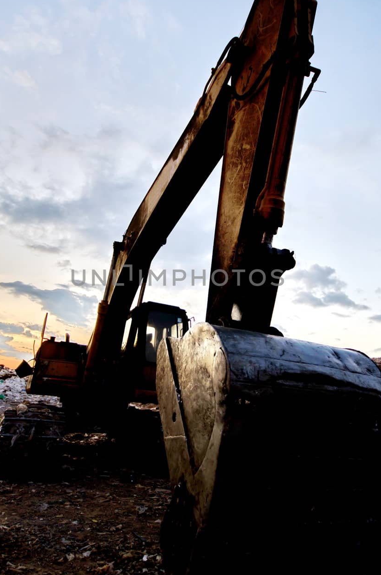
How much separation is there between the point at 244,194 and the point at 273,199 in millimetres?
309

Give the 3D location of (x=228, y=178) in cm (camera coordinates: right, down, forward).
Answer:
(27, -77, 271)

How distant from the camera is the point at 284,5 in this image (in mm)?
2554

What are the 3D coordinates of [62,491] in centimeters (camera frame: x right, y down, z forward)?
(-144, 228, 437)

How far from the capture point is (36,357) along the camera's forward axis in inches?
234

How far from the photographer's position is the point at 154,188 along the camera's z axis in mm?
4584

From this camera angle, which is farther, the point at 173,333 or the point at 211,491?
the point at 173,333

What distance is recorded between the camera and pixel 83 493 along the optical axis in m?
4.35

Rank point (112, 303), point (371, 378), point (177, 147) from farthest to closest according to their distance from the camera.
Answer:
1. point (112, 303)
2. point (177, 147)
3. point (371, 378)

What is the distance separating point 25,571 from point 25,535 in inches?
23.7

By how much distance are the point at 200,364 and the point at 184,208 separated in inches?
117

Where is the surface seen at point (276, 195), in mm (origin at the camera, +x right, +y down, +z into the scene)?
(486, -526, 2205)

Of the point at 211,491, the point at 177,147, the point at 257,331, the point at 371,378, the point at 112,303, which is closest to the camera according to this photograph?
the point at 211,491

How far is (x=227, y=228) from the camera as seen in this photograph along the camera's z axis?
2560 mm

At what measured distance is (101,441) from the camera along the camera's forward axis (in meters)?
7.41

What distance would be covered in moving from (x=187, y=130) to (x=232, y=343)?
2.84m

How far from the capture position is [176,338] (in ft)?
7.01

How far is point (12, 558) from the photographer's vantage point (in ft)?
8.94

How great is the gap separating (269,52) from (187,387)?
226 cm

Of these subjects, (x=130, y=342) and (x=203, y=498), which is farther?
(x=130, y=342)

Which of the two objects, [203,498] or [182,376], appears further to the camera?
[182,376]

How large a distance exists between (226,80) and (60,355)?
16.5ft

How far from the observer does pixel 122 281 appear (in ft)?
18.0
